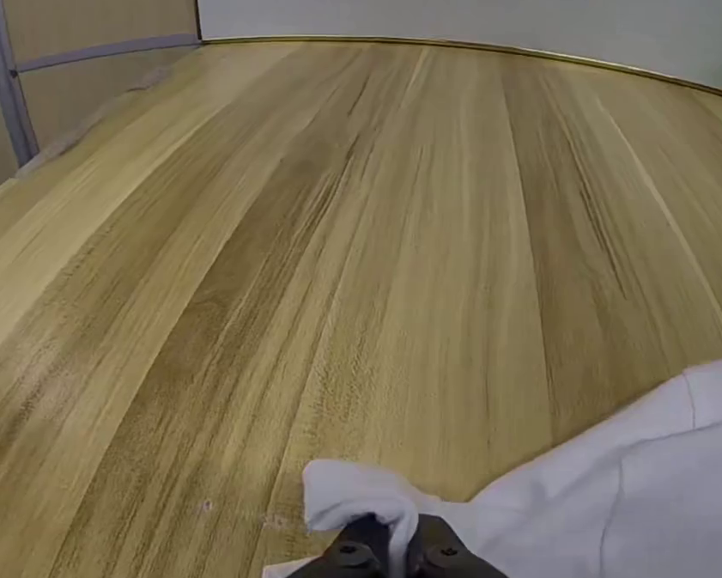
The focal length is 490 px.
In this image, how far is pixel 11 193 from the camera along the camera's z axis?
11.01 inches

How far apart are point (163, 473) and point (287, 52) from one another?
1.536ft

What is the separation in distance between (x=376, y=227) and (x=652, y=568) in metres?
0.179

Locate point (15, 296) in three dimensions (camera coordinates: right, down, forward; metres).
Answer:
(-0.165, 0.002, 0.197)

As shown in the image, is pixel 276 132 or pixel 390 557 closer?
pixel 390 557

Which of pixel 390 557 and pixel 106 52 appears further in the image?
pixel 106 52

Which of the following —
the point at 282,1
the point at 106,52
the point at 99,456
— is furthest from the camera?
the point at 106,52

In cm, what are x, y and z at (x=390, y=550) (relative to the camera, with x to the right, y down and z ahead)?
(0.6, 5.5, 9.4)

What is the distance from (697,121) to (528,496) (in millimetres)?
420

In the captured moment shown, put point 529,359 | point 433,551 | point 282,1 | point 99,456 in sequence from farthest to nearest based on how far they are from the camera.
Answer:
point 282,1 → point 529,359 → point 99,456 → point 433,551

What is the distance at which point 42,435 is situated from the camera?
14.2 centimetres

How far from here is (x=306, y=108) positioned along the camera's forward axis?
0.353 metres

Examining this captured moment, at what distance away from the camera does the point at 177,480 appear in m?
0.132

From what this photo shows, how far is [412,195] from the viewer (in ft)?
0.822

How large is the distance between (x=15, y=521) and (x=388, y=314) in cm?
15.0

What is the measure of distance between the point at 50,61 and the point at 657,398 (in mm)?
831

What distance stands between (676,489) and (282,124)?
0.312 meters

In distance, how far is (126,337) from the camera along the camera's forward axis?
0.177m

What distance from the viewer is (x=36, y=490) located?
0.413 ft

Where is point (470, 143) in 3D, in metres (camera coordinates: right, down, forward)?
(0.070, -0.094, 0.301)

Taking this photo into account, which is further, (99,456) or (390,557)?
(99,456)

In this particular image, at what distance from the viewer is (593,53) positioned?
1.534 ft

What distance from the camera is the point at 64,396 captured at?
15.5 centimetres
